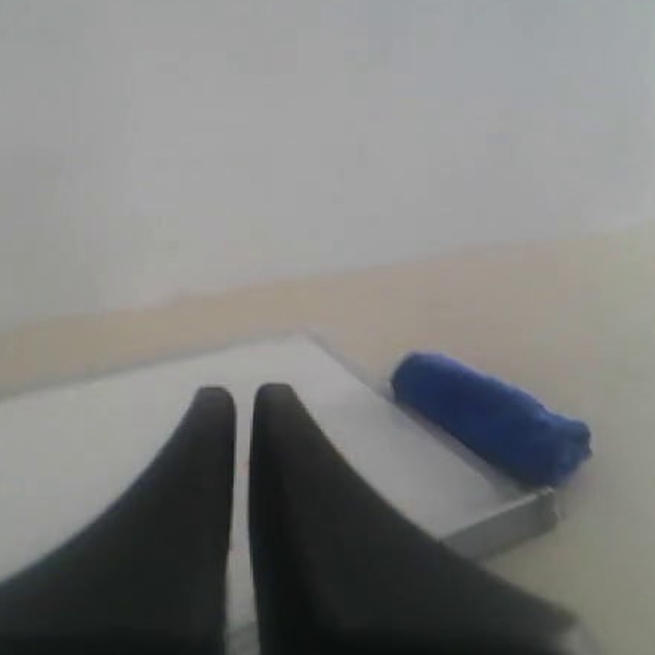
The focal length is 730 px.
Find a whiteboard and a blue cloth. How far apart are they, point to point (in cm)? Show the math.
Whiteboard: pixel (73, 459), depth ≈ 54.3 cm
Blue cloth: pixel (491, 416), depth ≈ 57.5 cm
Offset across the image ≈ 32.3 cm
Depth offset = 57.5 − 54.3 = 3.2 cm
Total distance = √(offset across the image² + depth offset²) = √(32.3² + 3.2²) = 32.5 cm
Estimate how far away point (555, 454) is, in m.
0.533
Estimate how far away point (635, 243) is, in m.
1.089
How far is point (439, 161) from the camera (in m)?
0.880
